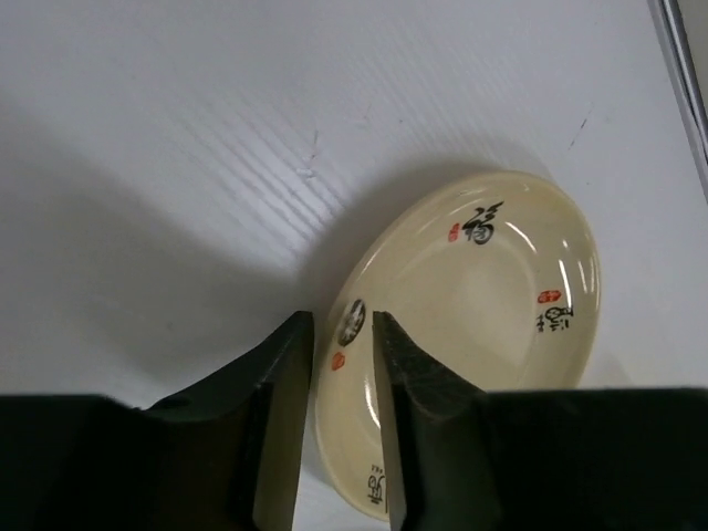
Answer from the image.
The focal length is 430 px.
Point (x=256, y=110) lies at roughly 123 mm from the camera.
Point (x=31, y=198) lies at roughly 103 mm from the camera.
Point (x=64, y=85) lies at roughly 101 mm from the camera.
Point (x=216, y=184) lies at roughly 123 mm from the camera.
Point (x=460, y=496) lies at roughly 38 mm from the camera.
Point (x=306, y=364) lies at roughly 132 mm from the camera.
